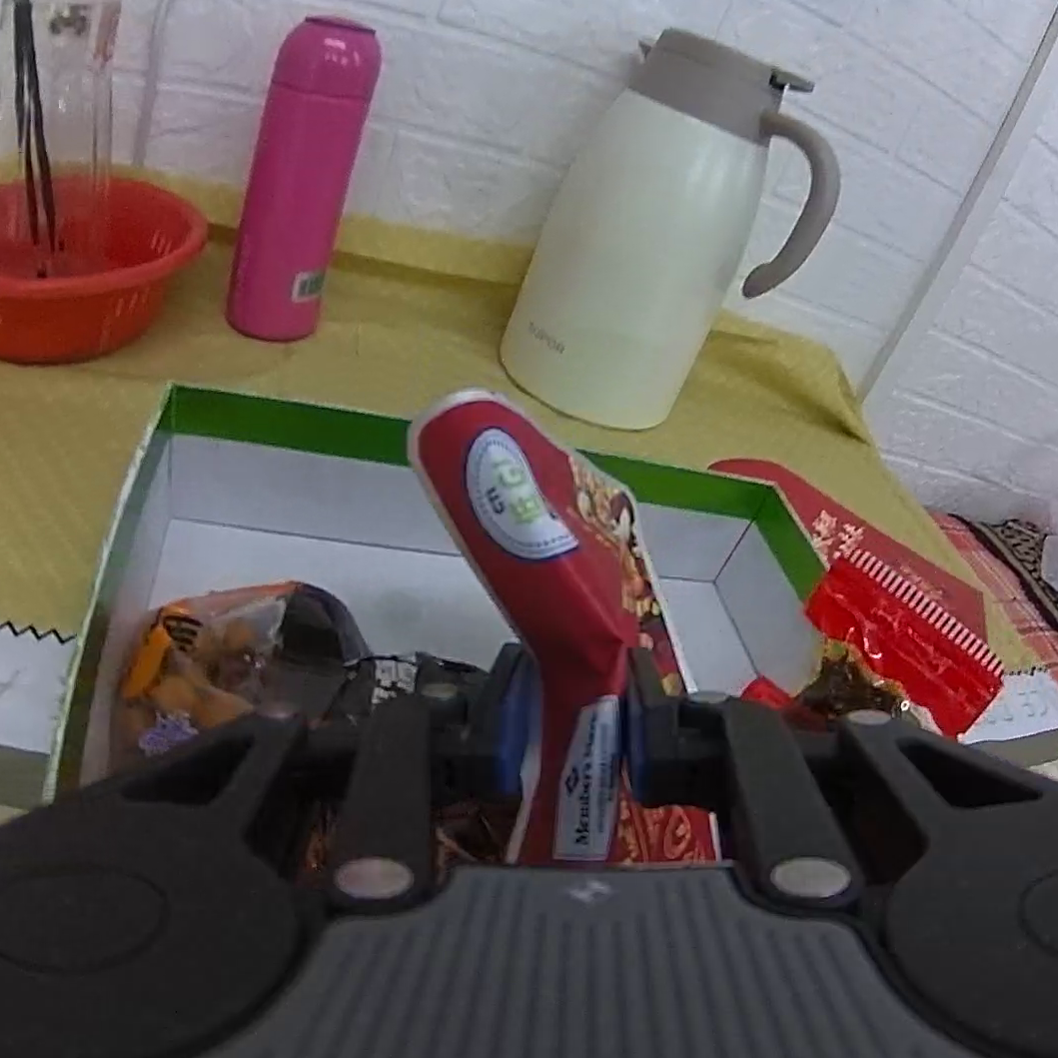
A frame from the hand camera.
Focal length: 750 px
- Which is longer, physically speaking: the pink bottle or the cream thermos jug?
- The cream thermos jug.
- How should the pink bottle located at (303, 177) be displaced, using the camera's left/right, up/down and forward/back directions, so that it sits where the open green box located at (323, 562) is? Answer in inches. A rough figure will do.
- Right by 2 inches; down by 8 inches; back by 3 inches.
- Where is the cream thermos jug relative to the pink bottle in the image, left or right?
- Right.
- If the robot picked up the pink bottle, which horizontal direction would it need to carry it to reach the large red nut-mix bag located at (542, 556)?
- Right.
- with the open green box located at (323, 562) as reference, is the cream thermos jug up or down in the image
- Up.
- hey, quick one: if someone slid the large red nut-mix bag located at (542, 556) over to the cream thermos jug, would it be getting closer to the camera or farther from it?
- Farther.
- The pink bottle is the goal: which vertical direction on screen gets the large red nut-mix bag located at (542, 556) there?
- Up.
